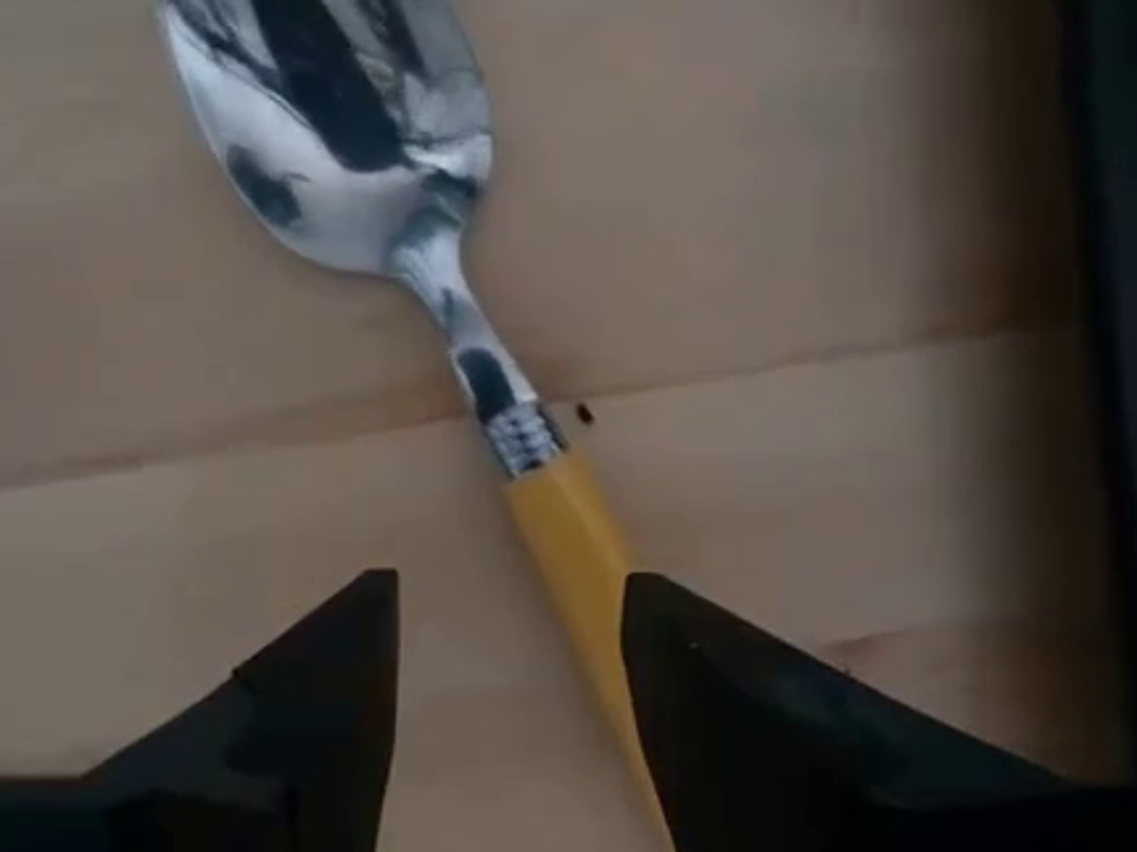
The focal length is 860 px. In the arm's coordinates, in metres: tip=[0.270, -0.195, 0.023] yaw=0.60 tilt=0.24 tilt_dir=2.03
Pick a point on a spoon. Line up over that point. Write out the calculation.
Spoon: pixel (328, 72)
Going straight down, the gripper lands at: (499, 561)
Error right in the picture ≈ -0.027 m
Error up in the picture ≈ 0.074 m
Picture right, in the arm's axes = (cos(yaw), sin(yaw)) = (cos(0.60), sin(0.60)) = (0.825, 0.565)
Picture up, in the arm's axes = (-sin(yaw), cos(yaw)) = (-0.565, 0.825)
Move = error right × picture right + error up × picture up = -0.027 × (0.825, 0.565) + 0.074 × (-0.565, 0.825) = (-0.064, 0.046) m
New position = tip + move = (0.270, -0.195) + (-0.064, 0.046) = (0.206, -0.149) m
Length of the move = √((-0.064)² + 0.046²) = 0.079 m
Lined up to begin with (within 0.02 m)? 0.079 ≥ 0.02, so no
